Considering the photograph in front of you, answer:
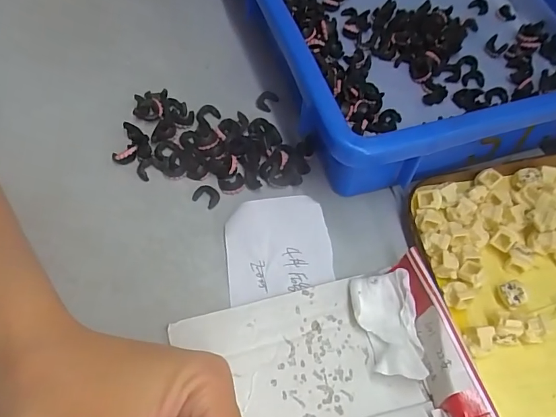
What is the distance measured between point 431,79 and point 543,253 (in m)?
0.15

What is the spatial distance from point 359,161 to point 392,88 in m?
0.12

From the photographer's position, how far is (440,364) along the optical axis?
0.663 ft

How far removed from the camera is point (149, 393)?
0.510ft

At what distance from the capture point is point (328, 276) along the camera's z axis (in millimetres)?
245

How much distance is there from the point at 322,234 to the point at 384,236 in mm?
39

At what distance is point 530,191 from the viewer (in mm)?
262

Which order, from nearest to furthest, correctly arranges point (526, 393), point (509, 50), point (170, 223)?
point (526, 393)
point (170, 223)
point (509, 50)

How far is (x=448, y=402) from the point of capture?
0.637 feet

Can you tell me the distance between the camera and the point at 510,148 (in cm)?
28.4

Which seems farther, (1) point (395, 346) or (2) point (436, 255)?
(2) point (436, 255)

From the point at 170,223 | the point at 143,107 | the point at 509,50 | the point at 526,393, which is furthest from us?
the point at 509,50

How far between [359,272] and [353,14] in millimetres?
225

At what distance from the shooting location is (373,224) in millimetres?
265

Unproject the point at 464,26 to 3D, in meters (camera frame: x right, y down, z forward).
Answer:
(0.150, -0.147, 0.350)

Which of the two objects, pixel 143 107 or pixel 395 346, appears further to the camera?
pixel 143 107

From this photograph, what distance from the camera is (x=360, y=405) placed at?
0.21 meters

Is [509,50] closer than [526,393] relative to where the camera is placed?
No

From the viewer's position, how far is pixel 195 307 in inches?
9.18

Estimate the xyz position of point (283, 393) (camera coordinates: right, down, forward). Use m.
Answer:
(0.002, 0.091, 0.212)

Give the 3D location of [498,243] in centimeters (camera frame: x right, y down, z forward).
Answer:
(12.8, 2.0, 25.1)

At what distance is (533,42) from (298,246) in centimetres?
25.8

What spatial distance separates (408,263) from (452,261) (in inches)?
1.06
